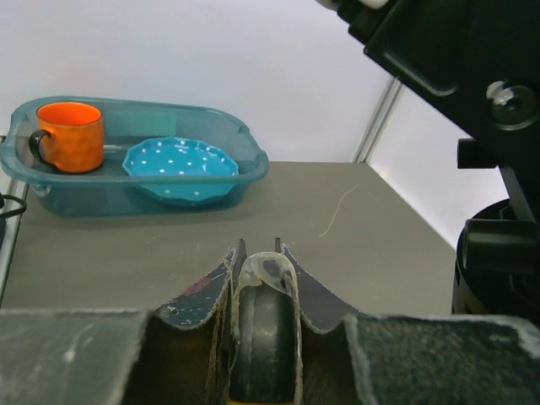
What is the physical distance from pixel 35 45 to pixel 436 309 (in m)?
0.73

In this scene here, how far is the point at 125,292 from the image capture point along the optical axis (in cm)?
38.8

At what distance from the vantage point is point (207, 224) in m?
0.52

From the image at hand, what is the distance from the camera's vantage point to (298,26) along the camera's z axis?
0.62 meters

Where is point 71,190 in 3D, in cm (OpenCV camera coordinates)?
(-25.6, -1.9, 42.3)

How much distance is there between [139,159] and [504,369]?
61.3 centimetres

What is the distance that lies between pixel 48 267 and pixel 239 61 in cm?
46.5

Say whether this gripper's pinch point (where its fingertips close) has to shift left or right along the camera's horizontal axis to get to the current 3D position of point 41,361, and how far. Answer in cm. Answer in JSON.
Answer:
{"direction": "left", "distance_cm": 1.7}

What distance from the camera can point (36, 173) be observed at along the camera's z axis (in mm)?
388

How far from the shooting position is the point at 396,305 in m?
0.49

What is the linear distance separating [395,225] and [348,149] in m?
0.28

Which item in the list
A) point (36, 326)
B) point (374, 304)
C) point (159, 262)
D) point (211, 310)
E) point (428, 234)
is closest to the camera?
point (36, 326)

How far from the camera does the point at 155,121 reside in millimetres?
621

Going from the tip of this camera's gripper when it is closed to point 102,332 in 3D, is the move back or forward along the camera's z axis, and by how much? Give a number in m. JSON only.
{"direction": "back", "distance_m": 0.117}

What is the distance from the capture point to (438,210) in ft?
2.31

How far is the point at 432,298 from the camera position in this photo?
515 mm

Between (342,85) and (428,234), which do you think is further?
(342,85)

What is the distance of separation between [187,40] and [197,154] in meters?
0.20

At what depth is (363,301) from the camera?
1.552 feet

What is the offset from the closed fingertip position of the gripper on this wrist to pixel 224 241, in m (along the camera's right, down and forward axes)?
(-0.065, 0.034, 0.347)

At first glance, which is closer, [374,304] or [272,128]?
[374,304]

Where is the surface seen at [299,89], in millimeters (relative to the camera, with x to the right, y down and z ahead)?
(64, -247, 702)

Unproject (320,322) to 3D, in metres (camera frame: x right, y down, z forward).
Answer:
(0.012, 0.027, 0.076)

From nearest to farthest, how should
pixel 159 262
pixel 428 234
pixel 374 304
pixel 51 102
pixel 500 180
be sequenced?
1. pixel 159 262
2. pixel 374 304
3. pixel 51 102
4. pixel 500 180
5. pixel 428 234

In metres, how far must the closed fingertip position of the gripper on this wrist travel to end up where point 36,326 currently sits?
0.12

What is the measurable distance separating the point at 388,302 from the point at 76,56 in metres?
0.62

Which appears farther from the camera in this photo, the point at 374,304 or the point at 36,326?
the point at 374,304
